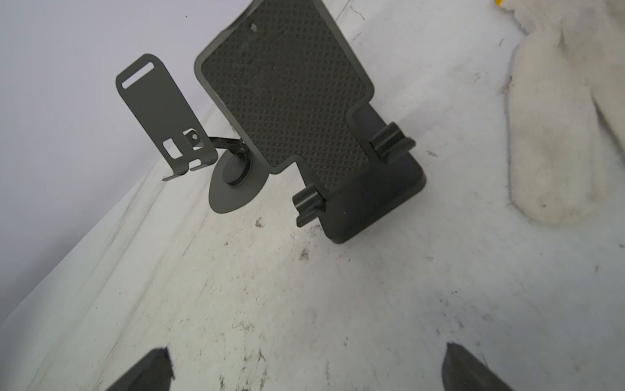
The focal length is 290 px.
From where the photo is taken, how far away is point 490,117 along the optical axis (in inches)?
6.76

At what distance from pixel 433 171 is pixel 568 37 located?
92mm

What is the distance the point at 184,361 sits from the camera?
215 mm

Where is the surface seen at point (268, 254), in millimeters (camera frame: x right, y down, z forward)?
(-33, 41, 218)

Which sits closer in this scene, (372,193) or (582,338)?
(582,338)

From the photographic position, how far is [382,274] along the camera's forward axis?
0.541 feet

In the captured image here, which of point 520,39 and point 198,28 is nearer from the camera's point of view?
point 520,39

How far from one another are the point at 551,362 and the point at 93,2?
1.499 feet

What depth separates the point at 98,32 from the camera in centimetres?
32.0

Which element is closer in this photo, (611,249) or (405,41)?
(611,249)

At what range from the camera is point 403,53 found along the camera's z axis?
233mm

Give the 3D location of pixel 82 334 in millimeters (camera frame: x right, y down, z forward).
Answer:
(-256, 145, 313)

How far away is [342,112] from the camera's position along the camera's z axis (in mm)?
147

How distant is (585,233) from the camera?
0.417ft

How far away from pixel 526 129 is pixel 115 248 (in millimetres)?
426

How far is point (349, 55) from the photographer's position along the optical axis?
0.139 meters

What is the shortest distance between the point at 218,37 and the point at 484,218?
0.156 m

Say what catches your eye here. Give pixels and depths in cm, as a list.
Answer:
- empty black stand (286, 93): 14.5 cm
- white glove (563, 124): 14.3 cm
